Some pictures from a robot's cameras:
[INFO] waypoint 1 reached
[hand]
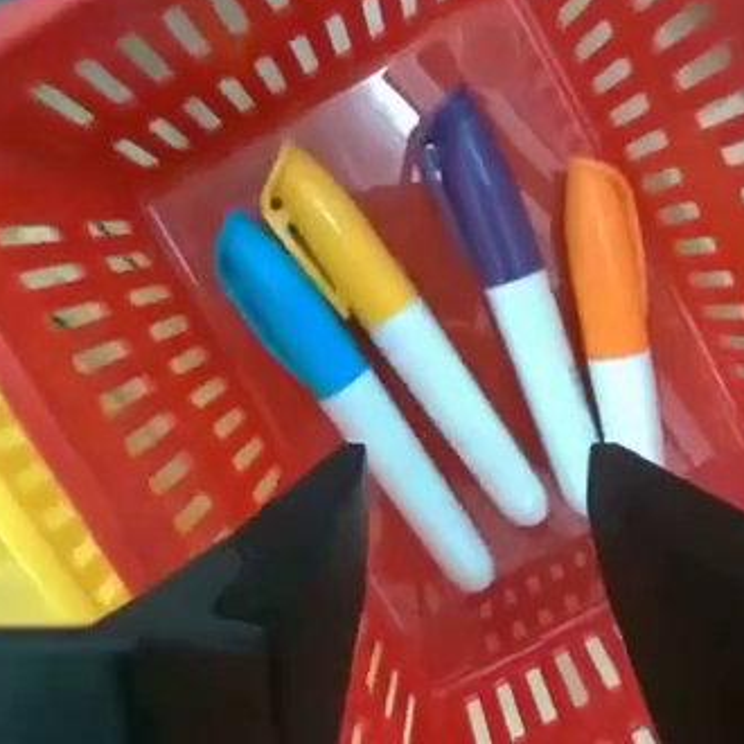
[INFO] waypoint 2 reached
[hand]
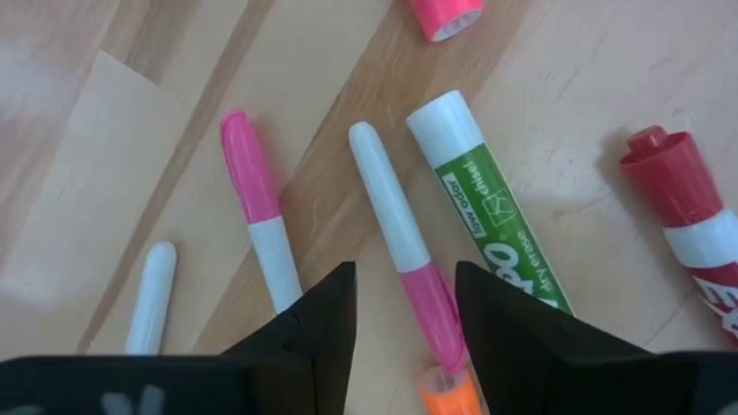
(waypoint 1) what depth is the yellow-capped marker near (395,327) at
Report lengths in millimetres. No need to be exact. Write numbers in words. one hundred thirty-eight millimetres
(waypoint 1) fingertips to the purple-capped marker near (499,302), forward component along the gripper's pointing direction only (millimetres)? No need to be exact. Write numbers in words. thirty-eight millimetres
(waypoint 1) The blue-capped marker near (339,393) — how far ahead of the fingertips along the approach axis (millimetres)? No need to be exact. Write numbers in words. twenty-nine millimetres
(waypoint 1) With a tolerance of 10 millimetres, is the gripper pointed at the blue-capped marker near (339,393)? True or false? false
